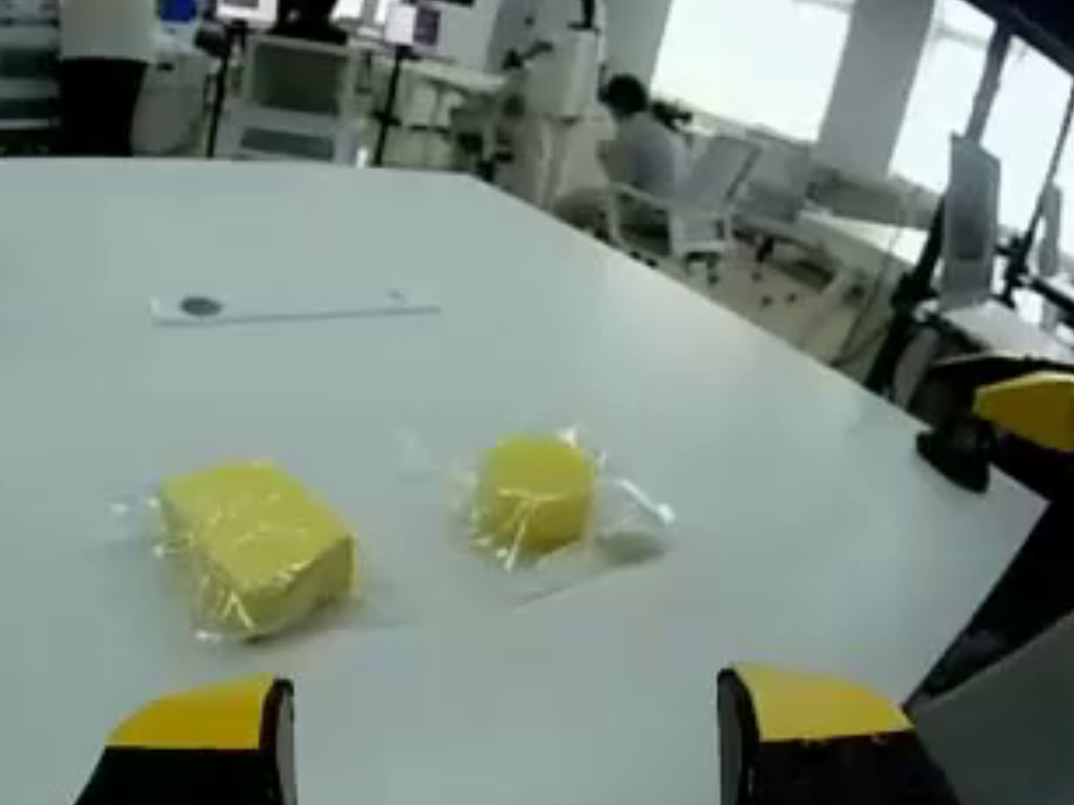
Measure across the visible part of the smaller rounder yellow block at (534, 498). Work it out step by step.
True size ≈ 7.6 cm
Edge pixels: (474, 498), (596, 498)
Apparent size = 596 - 474 = 122 px
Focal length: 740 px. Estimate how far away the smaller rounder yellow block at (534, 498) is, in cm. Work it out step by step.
Distance from the camera = focal length · true size / apparent size = 740 · 7.6 / 122 = 46.1 cm
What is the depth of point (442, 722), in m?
0.309
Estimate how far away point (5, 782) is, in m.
0.205
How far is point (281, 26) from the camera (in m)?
2.800
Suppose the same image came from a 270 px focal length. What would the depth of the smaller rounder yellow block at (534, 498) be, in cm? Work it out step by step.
Distance from the camera = focal length · true size / apparent size = 270 · 7.6 / 122 = 16.8 cm
